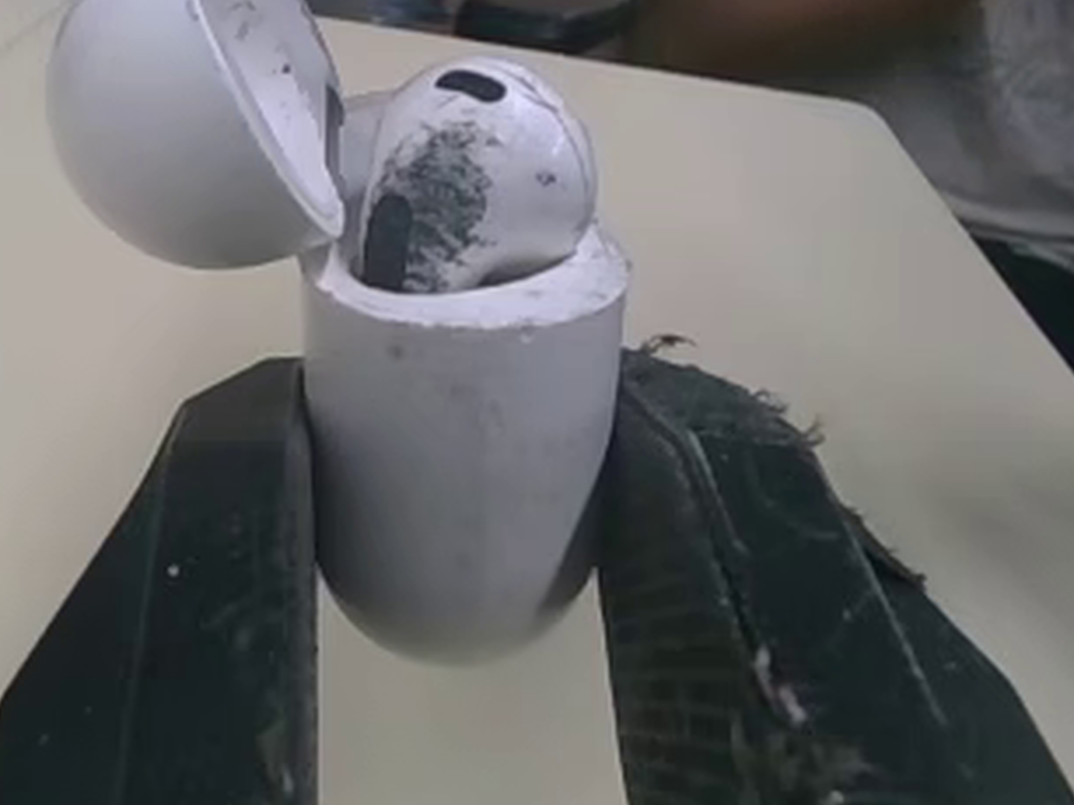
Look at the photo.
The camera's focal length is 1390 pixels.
1. Depth reading at the lid located at (x=187, y=85)?
Close to 76 millimeters.
2. Measure the width of the earbud located at (x=484, y=166) from the image.
13 millimeters
3. Estimate the distance between the camera and the earbud located at (x=484, y=166).
About 79 millimeters from the camera.
